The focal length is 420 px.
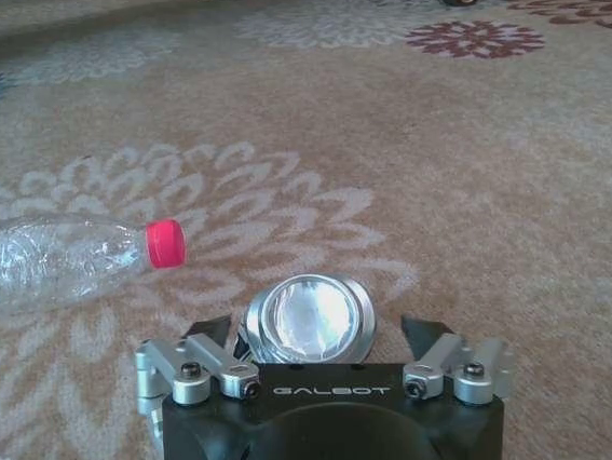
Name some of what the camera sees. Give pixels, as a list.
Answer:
- bottle (58, 257)

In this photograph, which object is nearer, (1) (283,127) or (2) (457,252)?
(2) (457,252)

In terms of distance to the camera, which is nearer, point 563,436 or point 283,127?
point 563,436

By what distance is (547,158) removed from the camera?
38.4 cm

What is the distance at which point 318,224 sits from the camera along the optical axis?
33.4 centimetres

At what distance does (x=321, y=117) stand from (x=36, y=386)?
37.5 centimetres

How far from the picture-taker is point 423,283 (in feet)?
0.911

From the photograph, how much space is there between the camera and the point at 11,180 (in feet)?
1.385

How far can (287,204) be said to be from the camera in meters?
0.358

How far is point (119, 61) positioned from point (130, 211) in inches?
18.92

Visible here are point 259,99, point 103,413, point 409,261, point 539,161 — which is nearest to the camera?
point 103,413

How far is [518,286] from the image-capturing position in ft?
0.883

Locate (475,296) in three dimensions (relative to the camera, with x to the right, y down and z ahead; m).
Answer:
(0.106, 0.042, 0.266)

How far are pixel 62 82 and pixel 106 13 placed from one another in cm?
55.1

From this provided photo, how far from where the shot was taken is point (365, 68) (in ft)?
1.974

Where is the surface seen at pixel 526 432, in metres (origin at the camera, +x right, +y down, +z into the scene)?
(0.103, 0.095, 0.199)

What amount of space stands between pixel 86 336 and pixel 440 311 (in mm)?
221

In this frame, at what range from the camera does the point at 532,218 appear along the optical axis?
32.1 centimetres
